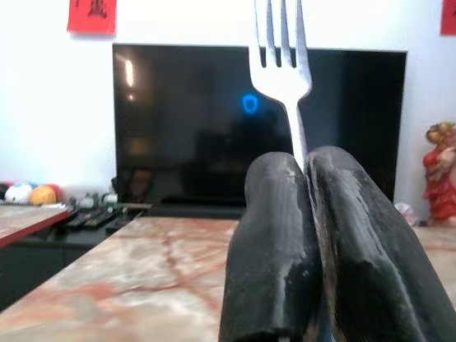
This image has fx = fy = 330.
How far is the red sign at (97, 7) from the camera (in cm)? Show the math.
Real size ≈ 18.4 cm
Edges: (70, 6), (115, 8)
Size in the image = √((115 - 70)² + (8 - 6)²) = 45 px
Depth = focal length × real size / size in the image = 330 × 18.4 / 45 = 134.9 cm
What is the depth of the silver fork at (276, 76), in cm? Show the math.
Real size ≈ 2.2 cm
Edges: (251, 80), (310, 72)
Size in the image = √((310 - 251)² + (80 - 72)²) = 60 px
Depth = focal length × real size / size in the image = 330 × 2.2 / 60 = 12.1 cm
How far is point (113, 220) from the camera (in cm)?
125.8
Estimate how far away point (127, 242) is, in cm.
65.9
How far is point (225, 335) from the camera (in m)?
0.064
